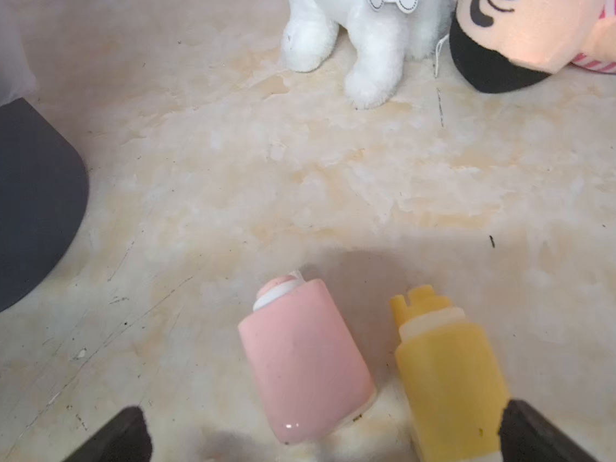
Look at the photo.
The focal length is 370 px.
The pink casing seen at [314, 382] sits 182 mm from the camera.
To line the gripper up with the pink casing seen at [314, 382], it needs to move 4 mm left.
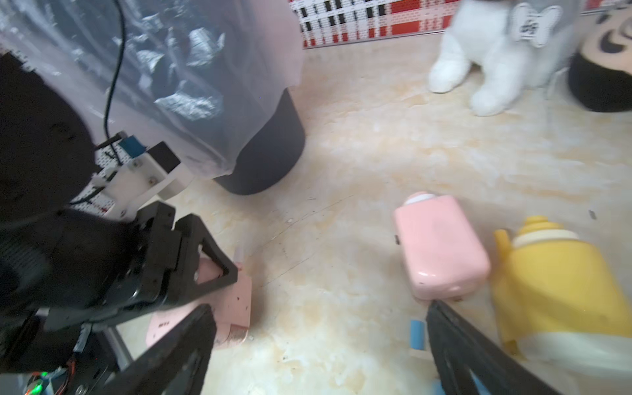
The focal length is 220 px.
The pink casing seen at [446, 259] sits 165 mm from the camera.
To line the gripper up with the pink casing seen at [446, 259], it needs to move 94 mm right.
